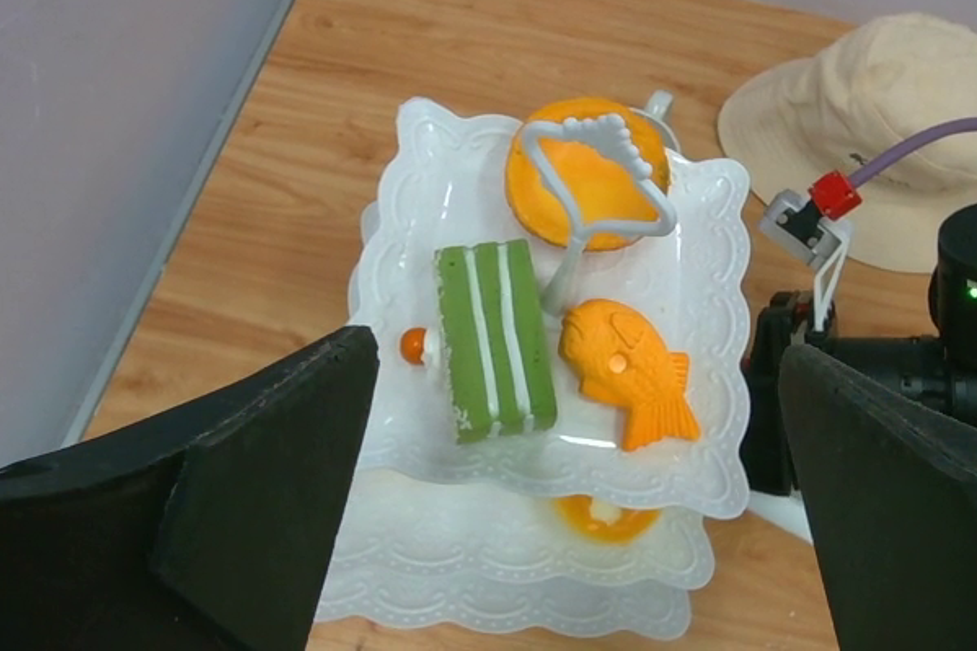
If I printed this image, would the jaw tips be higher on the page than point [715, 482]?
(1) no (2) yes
2
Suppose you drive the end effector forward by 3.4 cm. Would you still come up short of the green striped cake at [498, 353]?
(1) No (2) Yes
2
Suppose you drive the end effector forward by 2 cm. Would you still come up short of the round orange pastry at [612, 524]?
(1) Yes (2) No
1
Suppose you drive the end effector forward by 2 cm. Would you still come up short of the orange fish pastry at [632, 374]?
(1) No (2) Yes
2
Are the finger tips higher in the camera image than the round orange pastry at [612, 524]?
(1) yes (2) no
1
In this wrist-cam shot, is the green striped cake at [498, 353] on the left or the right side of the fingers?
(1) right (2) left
2
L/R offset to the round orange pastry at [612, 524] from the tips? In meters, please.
right by 0.015 m
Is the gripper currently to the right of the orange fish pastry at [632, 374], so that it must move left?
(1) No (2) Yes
1
